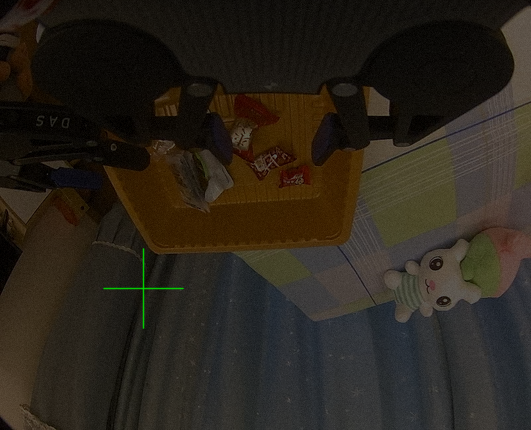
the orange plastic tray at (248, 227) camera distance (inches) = 13
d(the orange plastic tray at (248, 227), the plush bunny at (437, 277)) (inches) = 14
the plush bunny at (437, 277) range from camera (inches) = 15
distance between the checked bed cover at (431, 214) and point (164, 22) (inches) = 17
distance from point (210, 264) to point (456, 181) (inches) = 47
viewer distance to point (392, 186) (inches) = 13
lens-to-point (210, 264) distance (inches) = 50
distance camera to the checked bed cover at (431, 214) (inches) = 14
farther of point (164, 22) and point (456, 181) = point (456, 181)
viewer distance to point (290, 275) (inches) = 19
